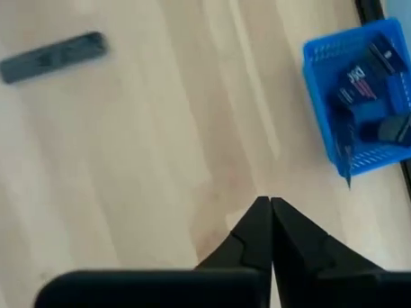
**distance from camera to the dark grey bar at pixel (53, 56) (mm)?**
The depth is 343 mm.

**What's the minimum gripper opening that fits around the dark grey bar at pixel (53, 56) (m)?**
0.030 m or so.

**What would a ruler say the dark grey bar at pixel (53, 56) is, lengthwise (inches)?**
Somewhere around 5.0 in.

